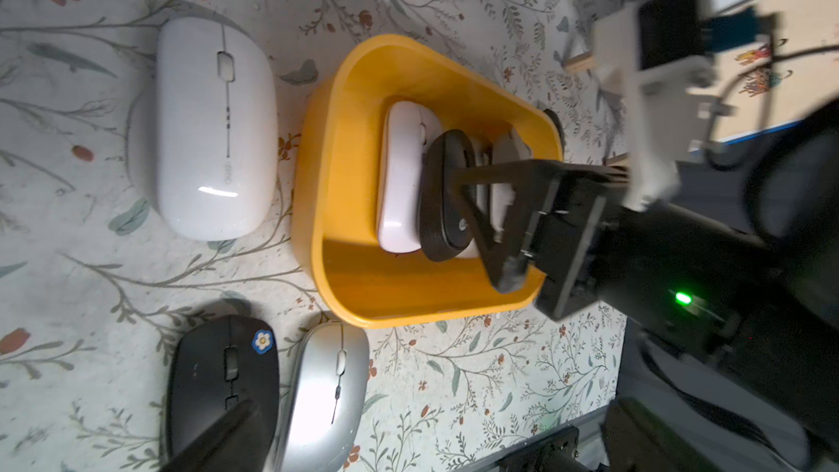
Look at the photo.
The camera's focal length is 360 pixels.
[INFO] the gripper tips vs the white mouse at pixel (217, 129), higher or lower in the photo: lower
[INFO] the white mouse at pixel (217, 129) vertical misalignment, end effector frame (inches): 1.7 up
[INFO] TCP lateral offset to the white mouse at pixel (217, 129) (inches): 4.2 to the left
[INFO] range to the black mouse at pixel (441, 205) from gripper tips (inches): 6.8
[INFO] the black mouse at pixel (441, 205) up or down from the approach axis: down
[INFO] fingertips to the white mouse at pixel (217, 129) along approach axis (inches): 4.5
